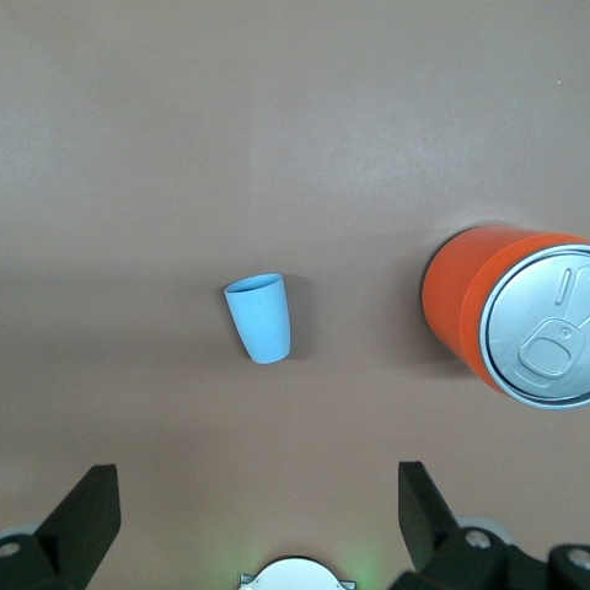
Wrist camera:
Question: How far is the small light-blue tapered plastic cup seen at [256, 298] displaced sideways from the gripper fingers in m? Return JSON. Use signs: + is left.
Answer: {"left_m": 0.028}

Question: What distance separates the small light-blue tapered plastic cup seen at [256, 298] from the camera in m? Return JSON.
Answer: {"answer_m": 0.598}

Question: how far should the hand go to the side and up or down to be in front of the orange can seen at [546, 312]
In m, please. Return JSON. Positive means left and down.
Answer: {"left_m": -0.256, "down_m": -0.011}

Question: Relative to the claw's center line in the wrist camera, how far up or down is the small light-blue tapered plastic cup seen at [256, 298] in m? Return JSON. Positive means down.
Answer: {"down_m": -0.008}

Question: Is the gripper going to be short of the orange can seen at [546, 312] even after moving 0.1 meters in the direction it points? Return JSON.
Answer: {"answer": true}

